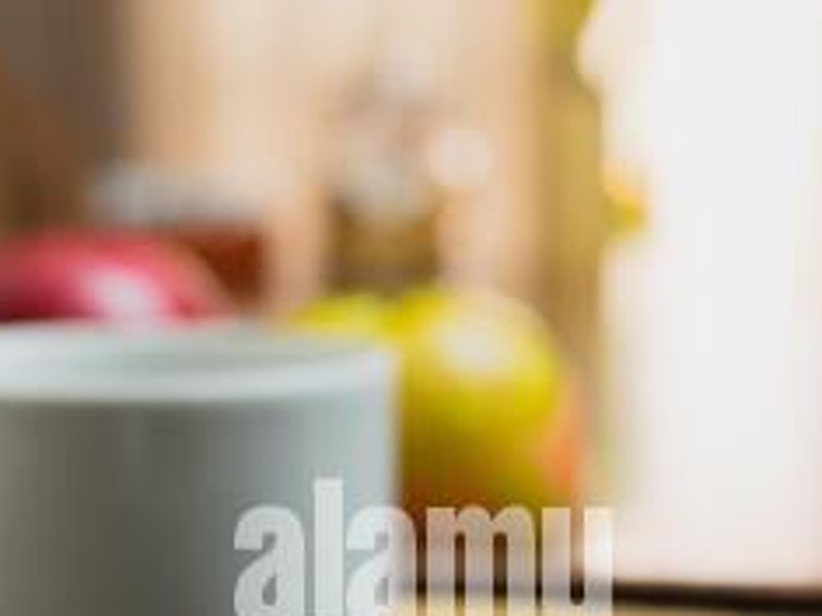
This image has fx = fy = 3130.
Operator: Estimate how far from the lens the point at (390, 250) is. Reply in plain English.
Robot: Depth: 1125 millimeters.
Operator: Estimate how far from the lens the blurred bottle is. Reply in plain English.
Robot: Depth: 1161 millimeters.
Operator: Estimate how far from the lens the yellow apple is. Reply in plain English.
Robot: Depth: 773 millimeters.
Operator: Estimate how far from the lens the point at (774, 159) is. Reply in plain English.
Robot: Depth: 1629 millimeters.
